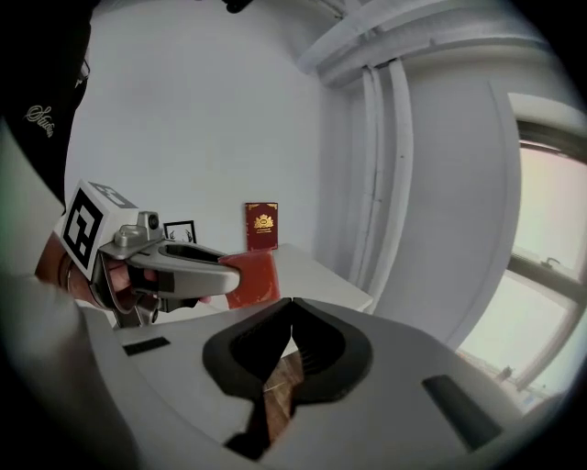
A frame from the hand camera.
Please tell me whether the meat at pixel (251, 278) or the spot at (400, 175) is farther from the camera.
Answer: the spot at (400, 175)
Please tell me whether the spot at (307, 117) or the spot at (170, 230) is farther from the camera.
Answer: the spot at (307, 117)
Please tell me whether the spot at (239, 133) or the spot at (290, 241) is farther from the camera.
Answer: the spot at (290, 241)
Looking at this photo, what's the depth of the spot at (246, 157)?
Answer: 0.672 m
How far does the spot at (273, 222) lie from the point of view of this shot?
Answer: 0.788 m
